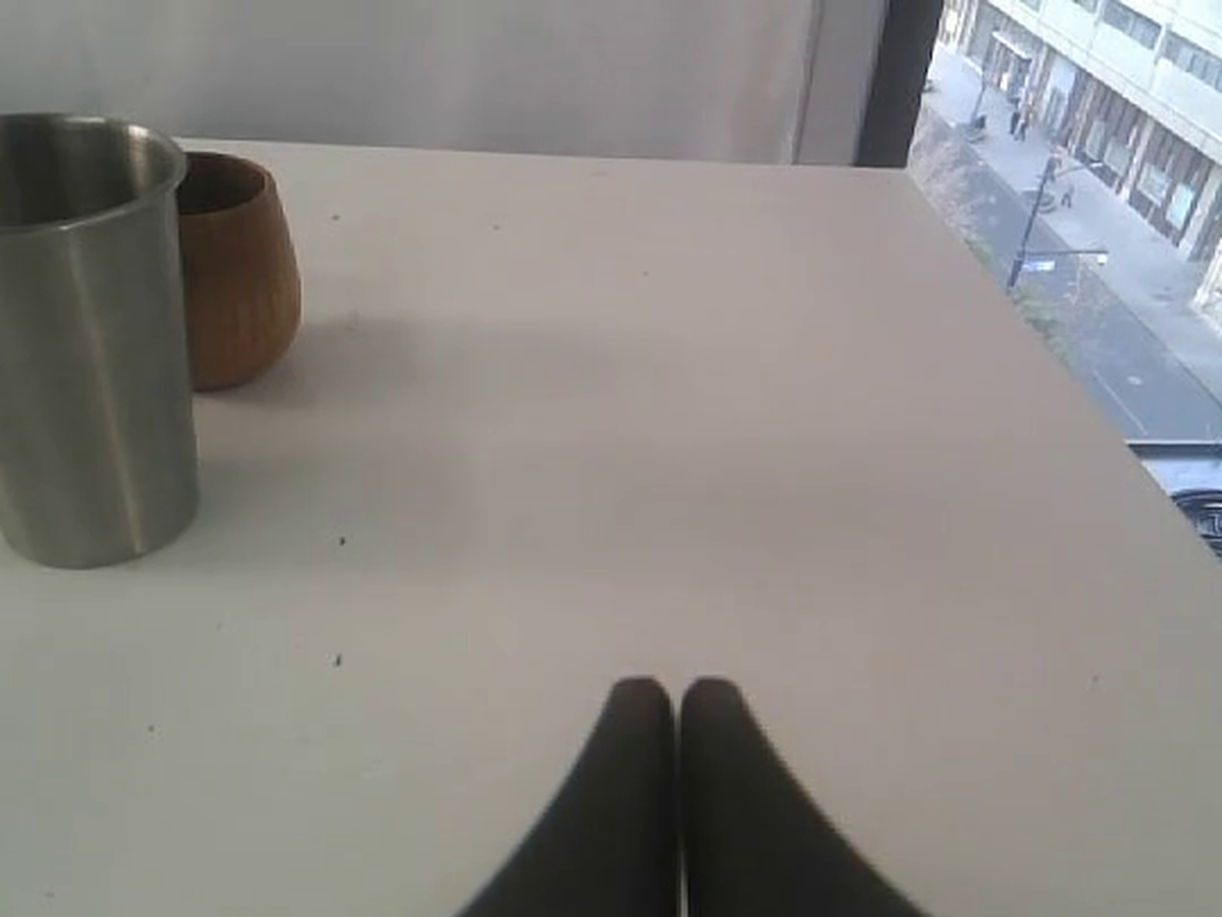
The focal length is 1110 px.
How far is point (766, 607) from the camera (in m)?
0.411
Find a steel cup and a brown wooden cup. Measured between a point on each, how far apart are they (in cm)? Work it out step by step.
Steel cup: at (66, 333), depth ≈ 33.2 cm
Brown wooden cup: at (238, 266), depth ≈ 45.2 cm
Offset in the image plane ≈ 4.5 cm
Depth offset = 45.2 - 33.2 = 12.0 cm
Distance = √(offset in the image plane² + depth offset²) = √(4.5² + 12.0²) = 12.8 cm
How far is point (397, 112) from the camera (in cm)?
80.1
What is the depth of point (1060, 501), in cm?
49.0
